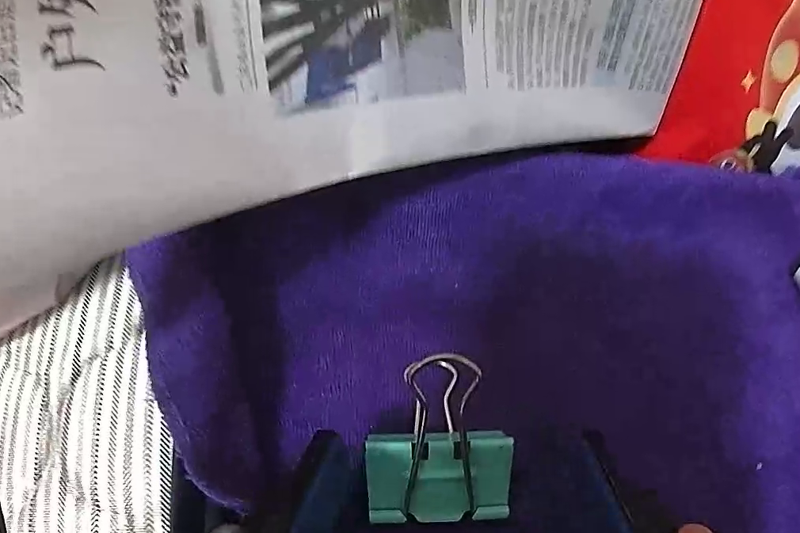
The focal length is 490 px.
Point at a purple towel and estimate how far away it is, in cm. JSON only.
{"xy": [624, 298], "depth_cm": 18.6}
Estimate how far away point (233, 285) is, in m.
0.142
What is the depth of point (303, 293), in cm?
16.4
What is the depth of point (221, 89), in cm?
10.3
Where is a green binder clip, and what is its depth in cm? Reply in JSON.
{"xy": [421, 477], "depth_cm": 12.8}
